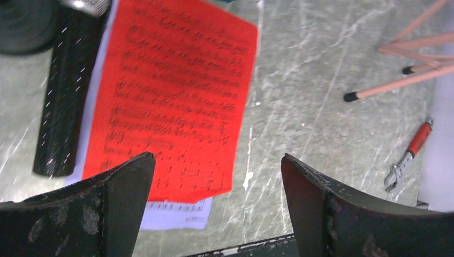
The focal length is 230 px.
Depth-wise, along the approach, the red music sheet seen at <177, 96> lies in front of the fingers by 6.6 in.
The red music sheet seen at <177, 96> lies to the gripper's left.
